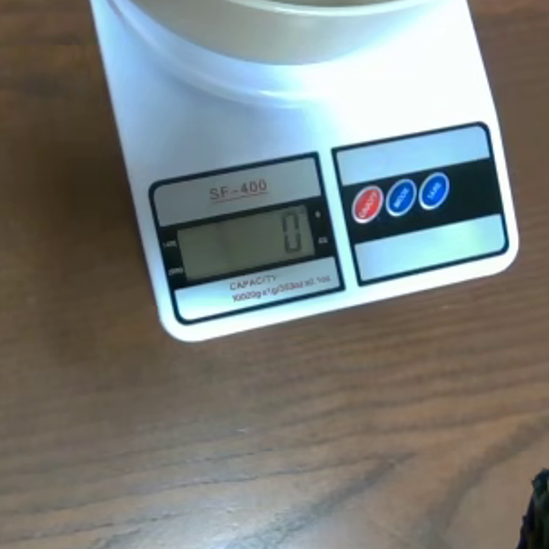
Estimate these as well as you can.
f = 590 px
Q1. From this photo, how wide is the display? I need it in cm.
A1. Something like 1.9 cm.

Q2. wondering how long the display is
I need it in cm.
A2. around 5.0 cm

